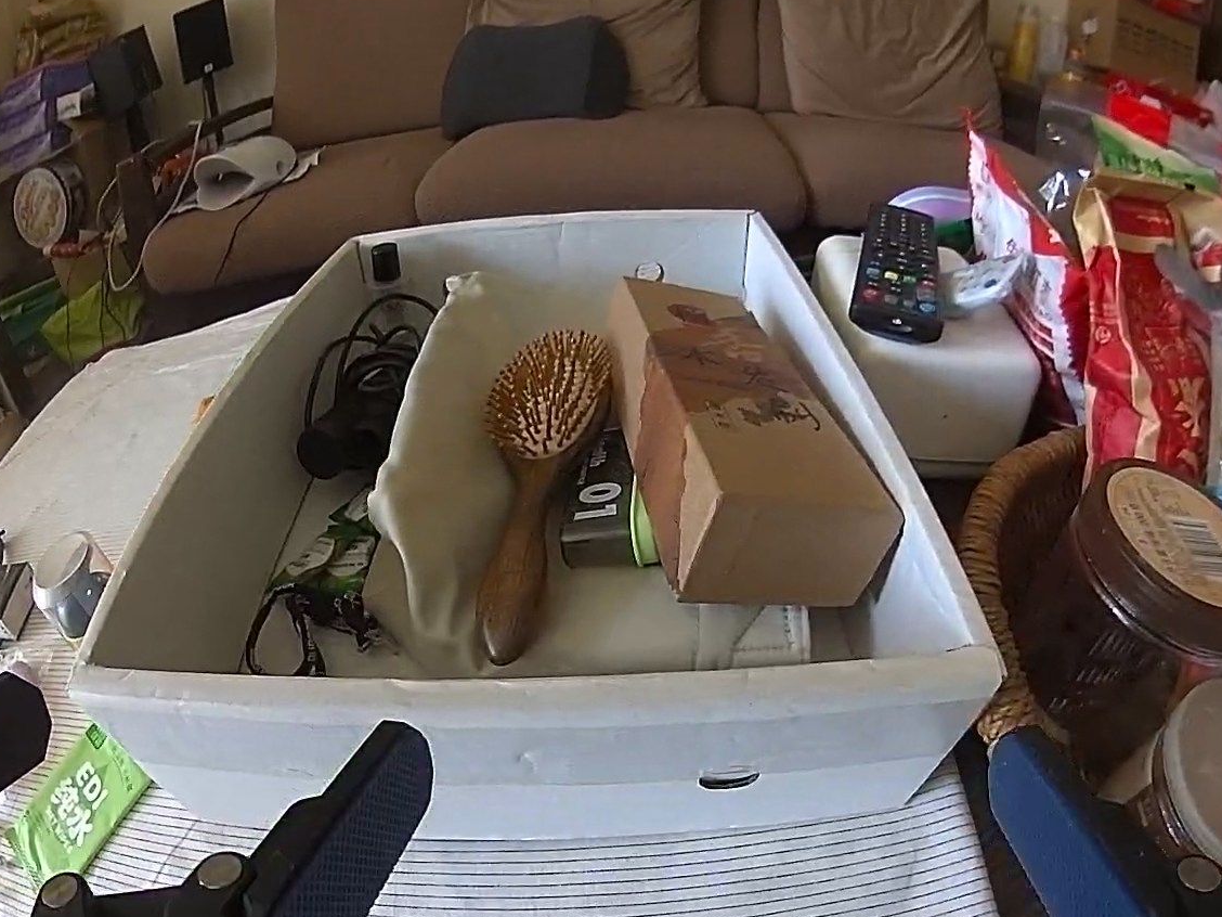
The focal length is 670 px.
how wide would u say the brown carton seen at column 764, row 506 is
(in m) 0.088 m
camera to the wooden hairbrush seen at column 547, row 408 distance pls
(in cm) 33.1 cm
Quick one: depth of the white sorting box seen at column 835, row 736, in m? 0.194 m
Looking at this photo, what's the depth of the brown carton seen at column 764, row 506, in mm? 224 mm
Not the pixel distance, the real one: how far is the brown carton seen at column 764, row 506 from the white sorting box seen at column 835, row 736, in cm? 7.9 cm
